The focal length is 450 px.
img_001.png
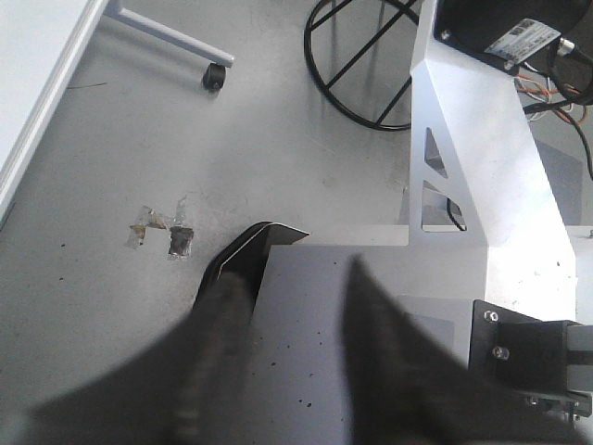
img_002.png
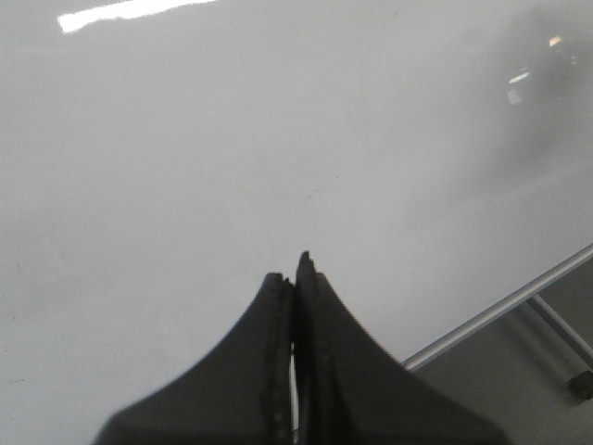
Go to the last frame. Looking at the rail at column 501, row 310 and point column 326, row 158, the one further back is the rail at column 501, row 310.
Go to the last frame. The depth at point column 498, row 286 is 466 millimeters.
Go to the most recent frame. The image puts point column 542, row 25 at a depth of 398 millimeters.
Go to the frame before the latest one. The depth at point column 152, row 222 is 1024 millimeters.
